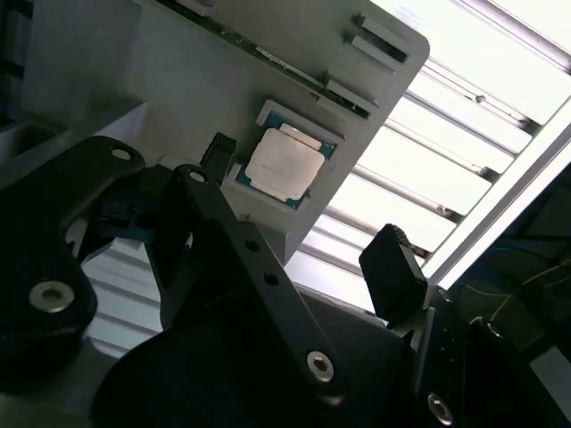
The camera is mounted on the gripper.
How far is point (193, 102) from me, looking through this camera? 22.8 centimeters.
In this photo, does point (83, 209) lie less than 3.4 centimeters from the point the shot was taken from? No.
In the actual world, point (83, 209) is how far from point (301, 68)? 17.2 centimeters.
